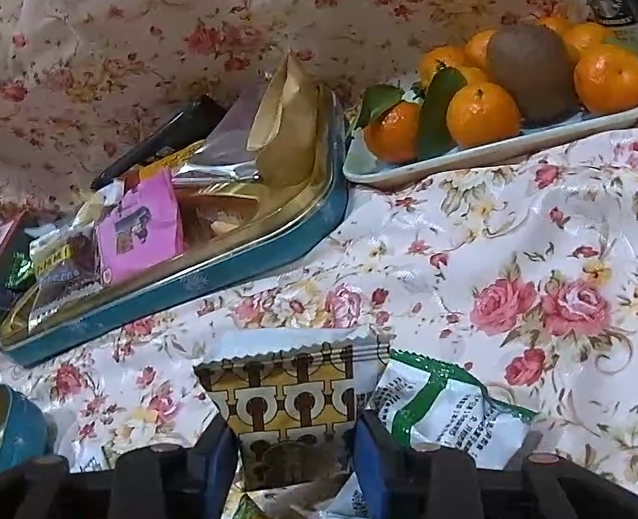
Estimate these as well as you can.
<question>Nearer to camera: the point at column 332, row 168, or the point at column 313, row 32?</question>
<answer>The point at column 332, row 168.</answer>
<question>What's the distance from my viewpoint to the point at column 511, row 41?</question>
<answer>Around 0.275m.</answer>
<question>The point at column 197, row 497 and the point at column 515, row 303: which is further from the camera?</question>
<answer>The point at column 515, row 303.</answer>
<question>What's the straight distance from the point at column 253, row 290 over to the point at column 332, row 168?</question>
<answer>Around 0.085m.</answer>
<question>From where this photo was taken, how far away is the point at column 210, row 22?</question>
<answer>Around 0.376m.</answer>
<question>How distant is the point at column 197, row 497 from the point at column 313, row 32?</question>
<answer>Around 0.364m.</answer>
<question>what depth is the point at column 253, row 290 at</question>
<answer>Around 0.299m.</answer>
